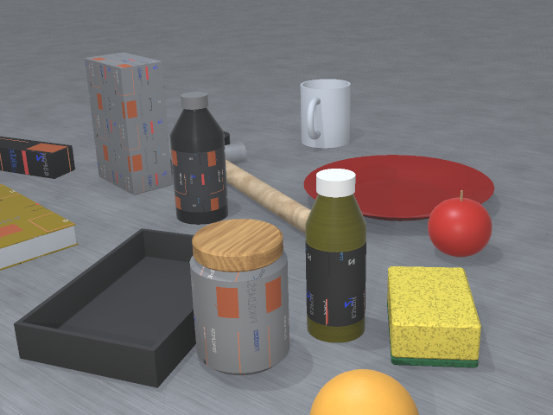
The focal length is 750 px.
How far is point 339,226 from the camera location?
0.571 m

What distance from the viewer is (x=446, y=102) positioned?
4.407ft

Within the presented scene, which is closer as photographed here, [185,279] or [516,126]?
[185,279]

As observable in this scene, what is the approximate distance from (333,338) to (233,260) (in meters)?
0.128

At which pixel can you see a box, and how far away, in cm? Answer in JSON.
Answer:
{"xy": [130, 121], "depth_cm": 91.0}

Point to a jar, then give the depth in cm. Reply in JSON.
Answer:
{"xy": [240, 296], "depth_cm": 53.4}

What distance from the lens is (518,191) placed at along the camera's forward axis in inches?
36.01

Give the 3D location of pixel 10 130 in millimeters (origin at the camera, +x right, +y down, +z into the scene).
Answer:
(-452, -130, 1259)

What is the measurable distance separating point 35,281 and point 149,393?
23.5 cm

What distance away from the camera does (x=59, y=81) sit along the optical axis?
164.1cm

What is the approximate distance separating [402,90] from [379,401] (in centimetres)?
108.5

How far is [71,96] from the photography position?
149.6cm

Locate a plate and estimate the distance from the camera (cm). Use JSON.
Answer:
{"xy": [407, 184], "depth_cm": 93.8}

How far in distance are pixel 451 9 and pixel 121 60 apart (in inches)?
73.28

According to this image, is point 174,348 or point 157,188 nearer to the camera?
point 174,348

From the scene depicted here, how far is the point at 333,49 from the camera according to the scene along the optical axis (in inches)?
74.79

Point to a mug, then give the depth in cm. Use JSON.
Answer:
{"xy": [325, 112], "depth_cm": 108.8}

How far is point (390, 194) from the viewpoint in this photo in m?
0.908

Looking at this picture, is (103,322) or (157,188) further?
(157,188)

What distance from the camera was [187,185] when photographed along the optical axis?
2.727 feet

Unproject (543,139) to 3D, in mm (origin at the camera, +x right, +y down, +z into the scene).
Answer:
(391, -99, 1112)
